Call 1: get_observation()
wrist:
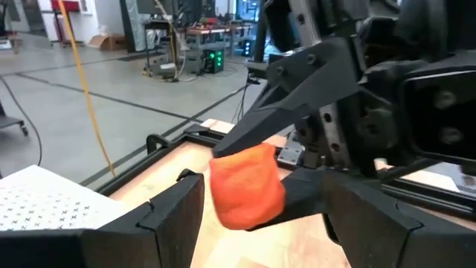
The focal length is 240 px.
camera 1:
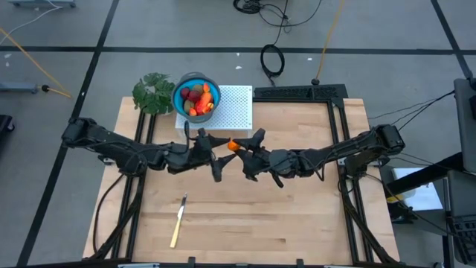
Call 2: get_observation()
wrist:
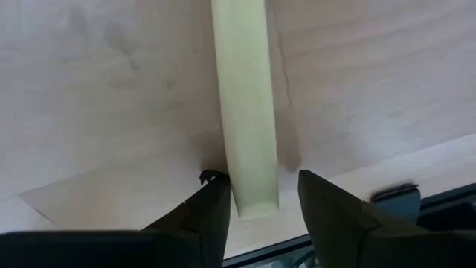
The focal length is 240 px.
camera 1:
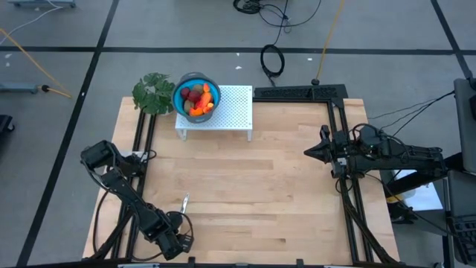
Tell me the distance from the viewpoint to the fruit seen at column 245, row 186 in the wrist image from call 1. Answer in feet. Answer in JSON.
{"result_ft": 0.3}
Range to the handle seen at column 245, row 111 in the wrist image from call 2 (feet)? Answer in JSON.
{"result_ft": 0.2}
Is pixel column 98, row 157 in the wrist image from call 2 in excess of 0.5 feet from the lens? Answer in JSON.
{"result": false}
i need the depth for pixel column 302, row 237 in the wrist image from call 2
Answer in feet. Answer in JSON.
{"result_ft": 0.4}
